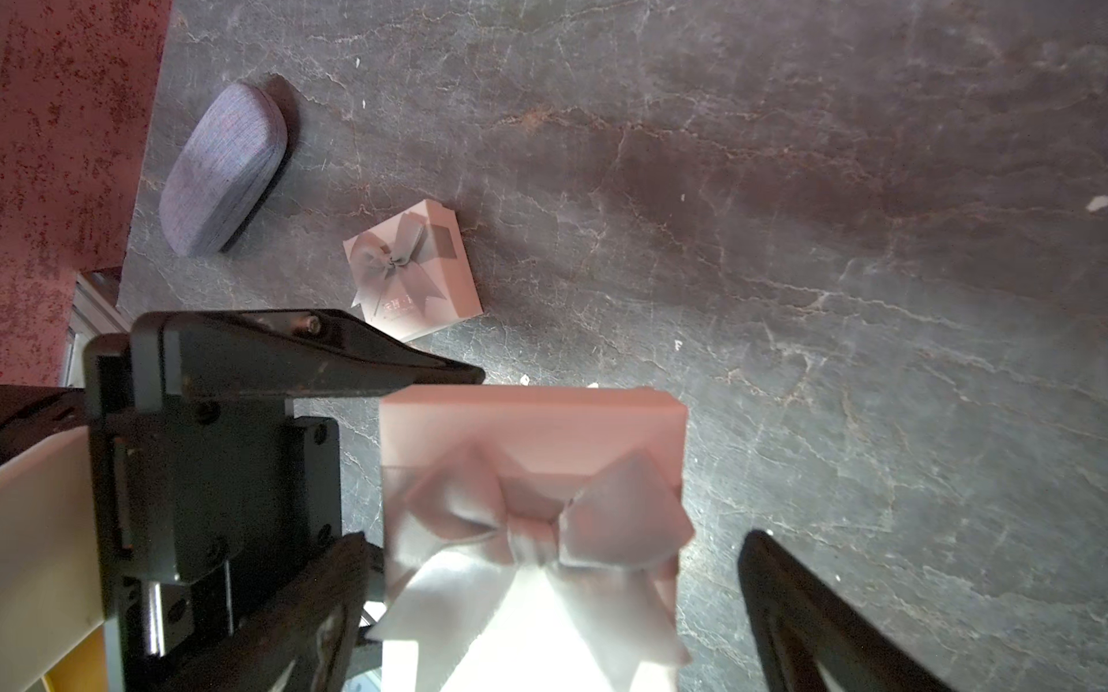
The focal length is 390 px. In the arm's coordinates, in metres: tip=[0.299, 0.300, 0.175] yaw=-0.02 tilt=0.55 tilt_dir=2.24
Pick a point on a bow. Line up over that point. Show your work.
Bow: pixel (621, 527)
Going straight down, the gripper lands at: (549, 560)
Error right in the picture: about 0.018 m
Error up in the picture: about 0.014 m
Picture right, in the arm's axes = (cos(yaw), sin(yaw)) = (cos(-0.02), sin(-0.02)) = (1.000, -0.020)
Picture up, in the arm's axes = (-sin(yaw), cos(yaw)) = (0.020, 1.000)
Move = error right * picture right + error up * picture up = 0.018 * (1.000, -0.020) + 0.014 * (0.020, 1.000) = (0.018, 0.014) m
Goal = tip + move = (0.299, 0.300) + (0.018, 0.014) = (0.317, 0.314) m
Length of the move = sqrt(0.018^2 + 0.014^2) = 0.023 m
Lined up before the move (within 0.02 m)? 0.023 >= 0.02, so no
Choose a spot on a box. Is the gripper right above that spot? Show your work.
Box: pixel (410, 265)
Going straight down, the gripper lands at: (549, 560)
Error right in the picture: about -0.141 m
Error up in the picture: about 0.087 m
Picture right, in the arm's axes = (cos(yaw), sin(yaw)) = (cos(-0.02), sin(-0.02)) = (1.000, -0.020)
Picture up, in the arm's axes = (-sin(yaw), cos(yaw)) = (0.020, 1.000)
Move = error right * picture right + error up * picture up = -0.141 * (1.000, -0.020) + 0.087 * (0.020, 1.000) = (-0.139, 0.090) m
Goal = tip + move = (0.299, 0.300) + (-0.139, 0.090) = (0.160, 0.390) m
Length of the move = sqrt((-0.139)^2 + 0.090^2) = 0.166 m
Lined up (within 0.02 m)? 0.166 >= 0.02, so no
